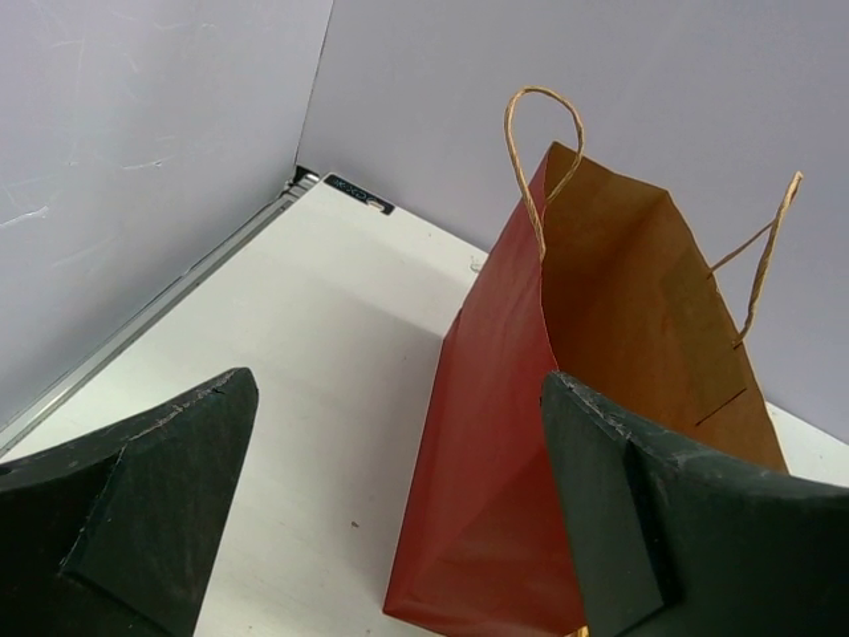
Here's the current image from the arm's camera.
Q: From the tips of the fingers, how far is it to the tall reddish-brown kraft paper bag seen at (620,311)? Tell me briefly.
A: That's about 0.364 metres.
